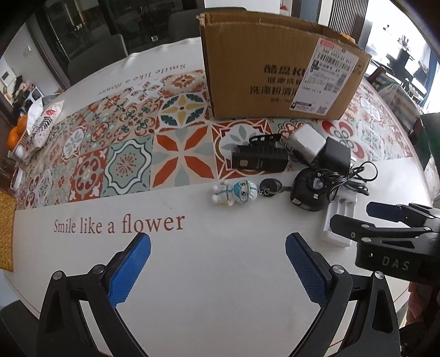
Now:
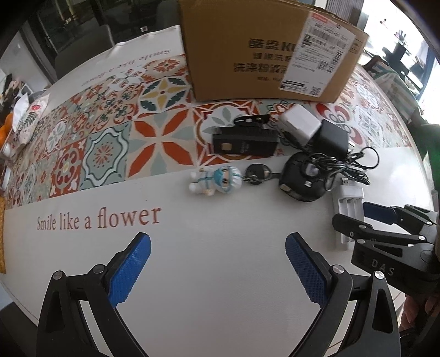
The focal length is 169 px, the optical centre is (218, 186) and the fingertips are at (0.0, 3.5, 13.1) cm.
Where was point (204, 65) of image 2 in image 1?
[224, 87]
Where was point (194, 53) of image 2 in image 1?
[215, 77]
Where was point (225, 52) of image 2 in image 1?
[243, 76]
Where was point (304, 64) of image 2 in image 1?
[312, 87]
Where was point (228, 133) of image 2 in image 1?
[245, 151]
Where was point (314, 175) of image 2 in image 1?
[319, 189]
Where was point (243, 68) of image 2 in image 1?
[258, 91]
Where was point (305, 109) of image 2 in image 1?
[312, 129]
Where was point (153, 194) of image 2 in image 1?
[177, 203]
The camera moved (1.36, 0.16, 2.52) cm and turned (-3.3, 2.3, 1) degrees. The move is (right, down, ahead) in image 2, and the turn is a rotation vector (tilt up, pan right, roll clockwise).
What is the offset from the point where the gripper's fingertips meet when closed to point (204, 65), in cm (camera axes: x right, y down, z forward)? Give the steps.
Same point in image 1: (224, 87)
Lens distortion: too large to triangulate
Depth by eye: about 15.2 cm
Right of the camera: about -1.5 cm
Down from the camera: about -13.5 cm
Offset = (right, down, depth) - fingertips = (-1.5, -13.5, 15.2) - (0.0, 3.5, 13.1) = (-1.5, -17.0, 2.1) cm
Would closing now pinch that exact spot? no
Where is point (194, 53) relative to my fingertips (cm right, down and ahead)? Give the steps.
Same point in image 1: (215, 77)
Lens distortion: too large to triangulate
Depth by eye: about 13.5 cm
Right of the camera: about -2.4 cm
Down from the camera: about -13.9 cm
Offset = (right, down, depth) - fingertips = (-2.4, -13.9, 13.5) - (0.0, 3.5, 13.1) = (-2.4, -17.4, 0.4) cm
Would closing now pinch that exact spot? no
